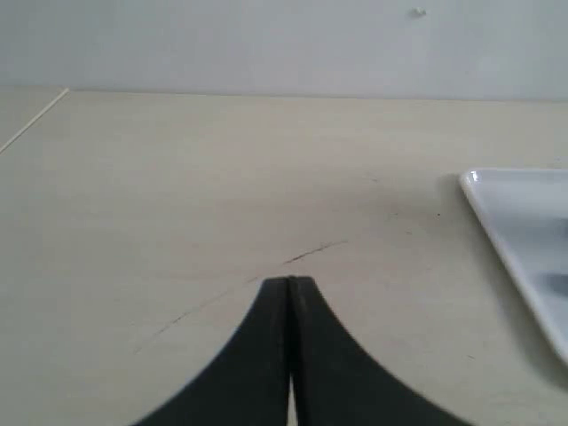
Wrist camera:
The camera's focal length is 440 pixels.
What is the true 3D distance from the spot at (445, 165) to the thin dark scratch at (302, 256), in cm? 23.3 cm
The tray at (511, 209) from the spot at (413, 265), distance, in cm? 14.2 cm
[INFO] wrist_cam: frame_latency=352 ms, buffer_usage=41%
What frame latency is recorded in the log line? The recorded frame latency is 352 ms.
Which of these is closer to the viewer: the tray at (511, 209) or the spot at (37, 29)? The tray at (511, 209)
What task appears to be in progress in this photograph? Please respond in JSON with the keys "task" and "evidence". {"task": "unclear", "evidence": "A dark gripper is positioned over a mostly empty table, and no object is visibly being grasped."}
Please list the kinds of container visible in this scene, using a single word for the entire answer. Tray
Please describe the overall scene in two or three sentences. A light brown tabletop fills most of the view, with a pale wall behind it and a few thin marks on its surface. A dark, pointed gripper extends from the bottom edge, and a white tray holding partly visible dark items is cut off by the right edge.
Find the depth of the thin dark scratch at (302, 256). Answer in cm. 38.5 cm
